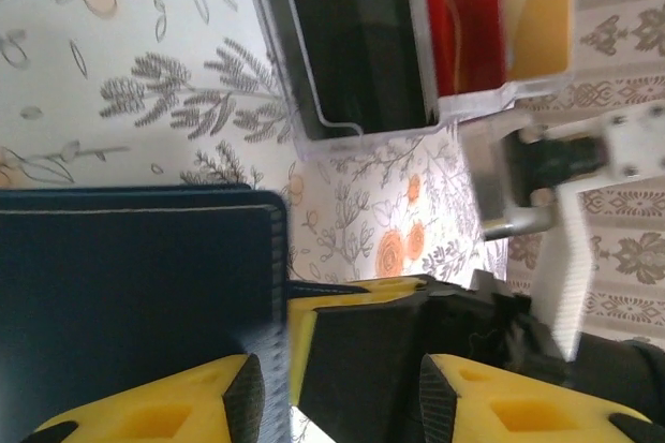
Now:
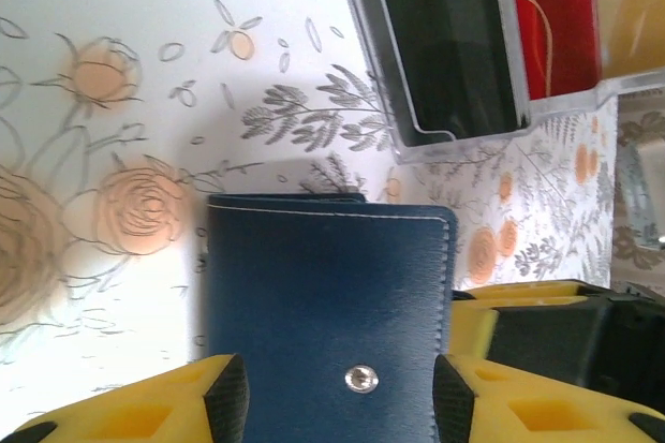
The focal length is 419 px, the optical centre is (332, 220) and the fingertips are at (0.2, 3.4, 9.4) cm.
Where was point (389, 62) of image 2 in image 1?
[291, 44]
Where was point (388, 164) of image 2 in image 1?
[291, 159]
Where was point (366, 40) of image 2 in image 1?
[265, 16]
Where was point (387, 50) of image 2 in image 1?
[289, 31]
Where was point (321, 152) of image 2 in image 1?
[208, 141]
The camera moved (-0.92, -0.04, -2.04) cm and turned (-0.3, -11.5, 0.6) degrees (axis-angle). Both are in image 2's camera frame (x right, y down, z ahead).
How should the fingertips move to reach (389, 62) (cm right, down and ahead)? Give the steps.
Same point in image 1: (291, 44)
Lens distortion: small
With the camera's turn undone = (291, 44) rotated by (0.3, 11.5, -0.6) degrees = (374, 41)
Parallax in y = 41 - 62 = -21 px
Pixels from centre = 41 - 220 = -179 px
Depth = (focal length * move down - pixels from centre * move ahead) / parallax = (419 * (-0.04) - (-179) * (-2.04)) / (-21) = (-16.76 - 365.16) / (-21) = -381.92 / (-21) = 18.2 cm
Right of the camera = (x - centre x) * depth / focal length = (389 - 332) * 18.2 / 419 = 2.5 cm
Down from the camera = (y - centre y) * depth / focal length = (62 - 220) * 18.2 / 419 = -6.9 cm
Offset = (right, down, depth) - fingertips = (2.5, -6.9, 18.2) - (0.2, 3.4, 9.4) = (2.3, -10.3, 8.8) cm
Would closing now pinch that exact spot? no
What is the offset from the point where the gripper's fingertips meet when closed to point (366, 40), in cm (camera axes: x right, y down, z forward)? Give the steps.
Same point in image 1: (265, 16)
Lens distortion: small
With the camera's turn undone = (265, 16) rotated by (0.3, 11.5, -0.6) degrees = (347, 16)
Parallax in y = 16 - 40 = -24 px
Pixels from centre = 16 - 220 = -204 px
Depth = (focal length * move down - pixels from centre * move ahead) / parallax = (419 * (-0.04) - (-204) * (-2.04)) / (-24) = (-16.76 - 416.16) / (-24) = -432.92 / (-24) = 18.0 cm
Right of the camera = (x - centre x) * depth / focal length = (366 - 332) * 18.0 / 419 = 1.5 cm
Down from the camera = (y - centre y) * depth / focal length = (40 - 220) * 18.0 / 419 = -7.7 cm
Offset = (right, down, depth) - fingertips = (1.5, -7.7, 18.0) - (0.2, 3.4, 9.4) = (1.3, -11.1, 8.6) cm
Would closing now pinch that exact spot? no
